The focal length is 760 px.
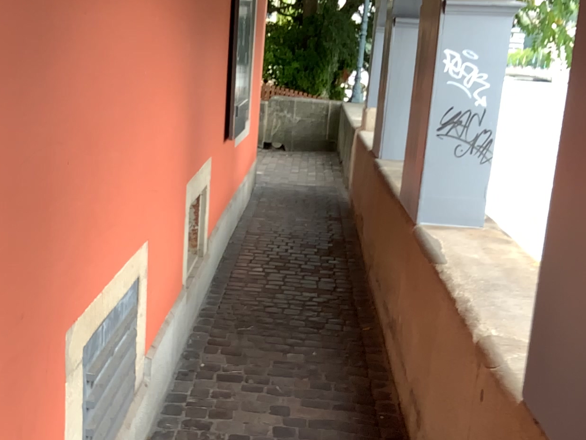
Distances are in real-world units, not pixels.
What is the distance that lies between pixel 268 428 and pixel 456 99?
1.56 metres

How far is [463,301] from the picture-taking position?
234cm

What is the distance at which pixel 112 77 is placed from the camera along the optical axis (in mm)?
1916

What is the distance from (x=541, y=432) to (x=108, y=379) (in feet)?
4.04

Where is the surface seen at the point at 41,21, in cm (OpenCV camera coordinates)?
(-46, -36, 137)

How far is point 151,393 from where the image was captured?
2.95m

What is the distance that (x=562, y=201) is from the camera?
1461mm

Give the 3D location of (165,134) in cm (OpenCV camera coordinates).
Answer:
(-48, -32, 284)

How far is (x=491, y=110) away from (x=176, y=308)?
175 cm

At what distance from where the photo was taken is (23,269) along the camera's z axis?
1383 mm

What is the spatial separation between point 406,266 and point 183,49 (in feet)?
4.25

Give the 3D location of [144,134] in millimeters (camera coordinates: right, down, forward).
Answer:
(-476, -273, 2412)

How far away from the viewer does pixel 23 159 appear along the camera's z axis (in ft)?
4.40

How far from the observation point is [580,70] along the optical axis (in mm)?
1443

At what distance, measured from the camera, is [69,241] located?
1665 millimetres

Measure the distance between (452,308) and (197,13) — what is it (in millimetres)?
1841

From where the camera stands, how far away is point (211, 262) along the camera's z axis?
4.92m

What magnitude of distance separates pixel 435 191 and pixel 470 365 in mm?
1389
